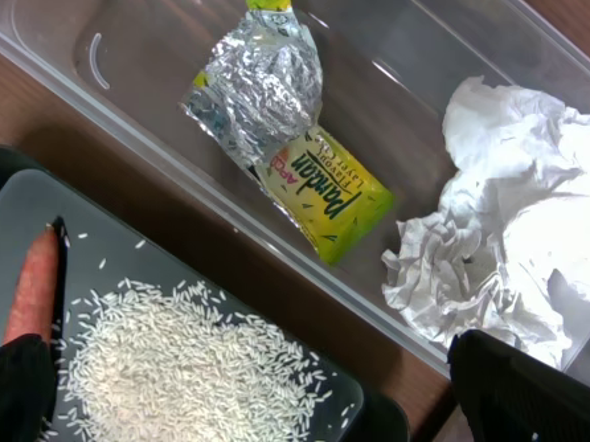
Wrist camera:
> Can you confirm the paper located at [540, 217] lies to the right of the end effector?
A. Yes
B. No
A. Yes
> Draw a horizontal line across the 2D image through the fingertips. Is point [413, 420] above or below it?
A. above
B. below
B. below
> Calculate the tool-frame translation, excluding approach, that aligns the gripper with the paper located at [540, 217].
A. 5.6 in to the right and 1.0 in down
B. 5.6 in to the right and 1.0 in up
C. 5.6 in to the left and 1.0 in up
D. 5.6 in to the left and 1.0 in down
A. 5.6 in to the right and 1.0 in down
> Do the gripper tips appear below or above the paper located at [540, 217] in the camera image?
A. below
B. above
A. below
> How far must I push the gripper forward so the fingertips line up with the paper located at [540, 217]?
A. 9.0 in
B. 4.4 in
B. 4.4 in
